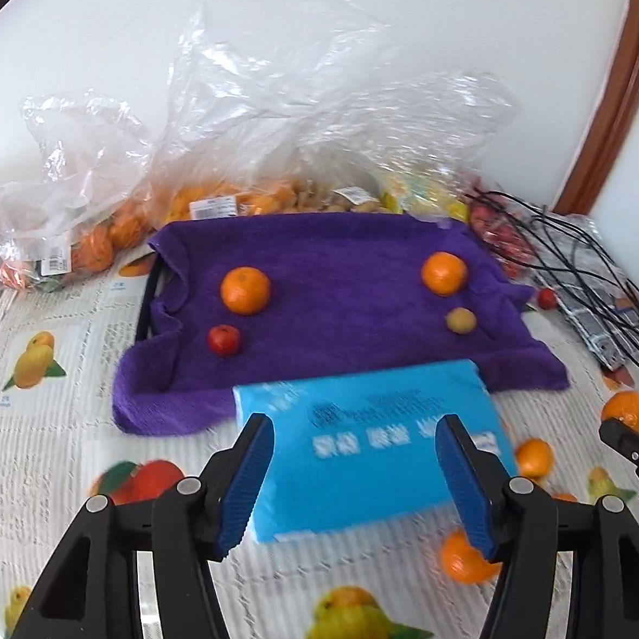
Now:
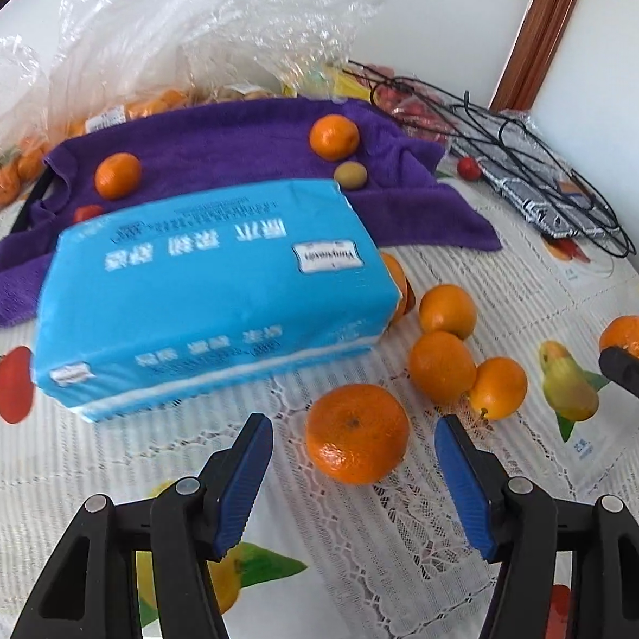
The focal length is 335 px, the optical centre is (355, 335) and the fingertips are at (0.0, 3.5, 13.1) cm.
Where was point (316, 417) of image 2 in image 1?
[448, 541]
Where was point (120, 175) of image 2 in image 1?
[251, 294]
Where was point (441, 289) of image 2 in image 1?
[531, 444]
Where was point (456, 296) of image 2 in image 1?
[540, 447]
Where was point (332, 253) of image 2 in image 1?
[483, 443]
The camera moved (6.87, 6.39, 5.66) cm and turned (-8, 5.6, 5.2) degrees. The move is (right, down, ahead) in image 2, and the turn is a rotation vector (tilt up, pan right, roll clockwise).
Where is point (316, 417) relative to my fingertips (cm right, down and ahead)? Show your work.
Match in image 1: (448, 541)
Lens distortion: too large to triangulate
Estimated depth ≈ 12.9 cm
Right of the camera = (x - centre x) · depth / focal length = (316 - 355) · 12.9 / 335 = -1.5 cm
Down from the camera = (y - centre y) · depth / focal length = (417 - 335) · 12.9 / 335 = 3.2 cm
From the fingertips = (right, down, depth) - fingertips = (-1.5, 3.2, 12.9) - (0.0, 3.5, 13.1) = (-1.5, -0.3, -0.2) cm
Is that point where the fingertips would close? yes
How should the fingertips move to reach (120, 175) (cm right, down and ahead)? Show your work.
Match in image 1: (251, 294)
Lens distortion: too large to triangulate
Estimated depth ≈ 18.7 cm
Right of the camera ≈ -18.0 cm
Down from the camera ≈ -12.3 cm
From the fingertips = (right, down, depth) - fingertips = (-18.0, -12.3, 18.7) - (0.0, 3.5, 13.1) = (-18.0, -15.8, 5.6) cm
Is that point where the fingertips would close? no
